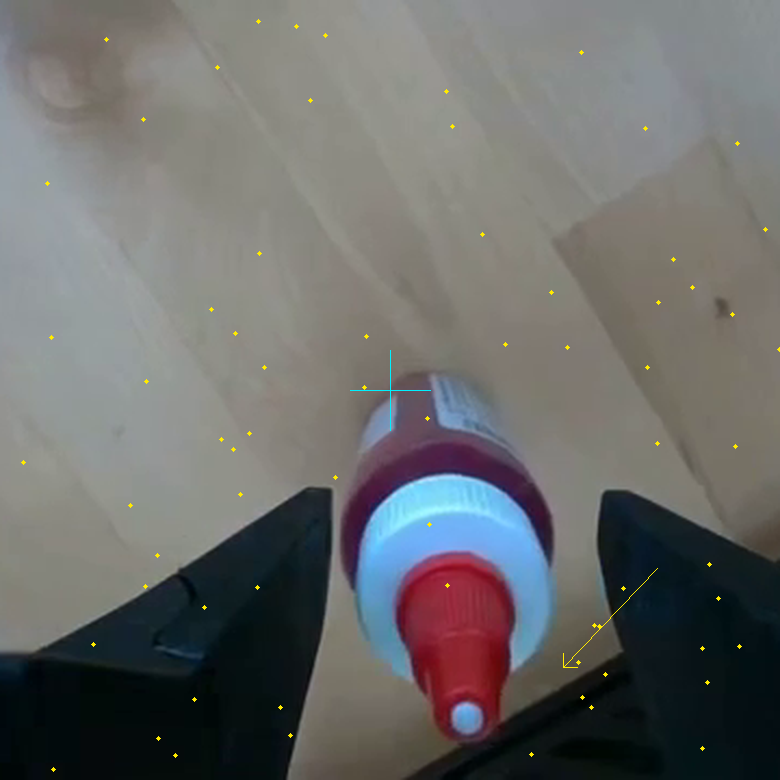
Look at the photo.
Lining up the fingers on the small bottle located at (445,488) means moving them 0 cm left and 1 cm up.
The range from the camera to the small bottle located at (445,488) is 10 cm.
